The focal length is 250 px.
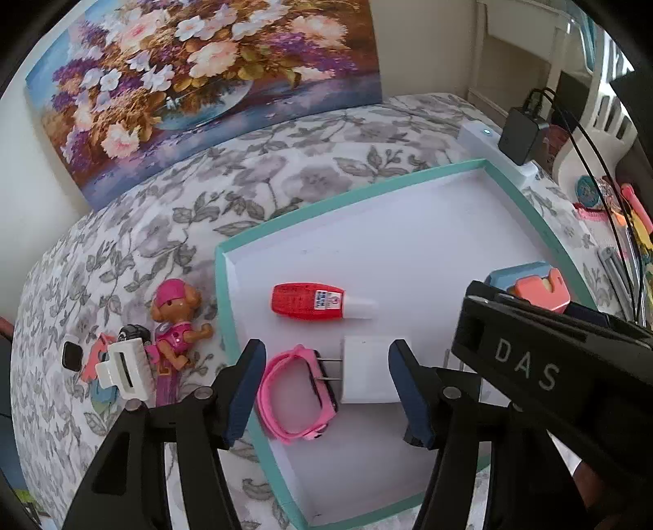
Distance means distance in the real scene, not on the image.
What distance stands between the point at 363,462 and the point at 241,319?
0.142 m

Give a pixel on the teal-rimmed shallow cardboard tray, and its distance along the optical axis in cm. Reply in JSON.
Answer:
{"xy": [223, 285], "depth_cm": 18.5}

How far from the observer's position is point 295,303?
0.174 metres

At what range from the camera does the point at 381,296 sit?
0.188 meters

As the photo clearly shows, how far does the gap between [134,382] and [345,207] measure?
0.237m

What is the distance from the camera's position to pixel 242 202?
259 mm

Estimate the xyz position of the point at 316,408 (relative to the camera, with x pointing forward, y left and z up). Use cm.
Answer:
(15.6, 0.6, -8.8)

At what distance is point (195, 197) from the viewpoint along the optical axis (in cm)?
27.8

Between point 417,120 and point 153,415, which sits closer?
point 153,415

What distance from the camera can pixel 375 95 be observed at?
12.72 inches

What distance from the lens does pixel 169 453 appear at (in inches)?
5.77

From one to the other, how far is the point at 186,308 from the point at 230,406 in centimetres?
14.4

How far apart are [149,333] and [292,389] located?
15.4cm

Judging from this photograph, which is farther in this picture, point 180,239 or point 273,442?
point 180,239

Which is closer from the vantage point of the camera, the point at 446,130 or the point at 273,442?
the point at 273,442

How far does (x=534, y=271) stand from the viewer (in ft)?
0.366

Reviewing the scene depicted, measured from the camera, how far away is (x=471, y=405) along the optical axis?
0.210 feet

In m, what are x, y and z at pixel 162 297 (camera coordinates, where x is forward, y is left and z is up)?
(0.176, 0.135, -0.014)
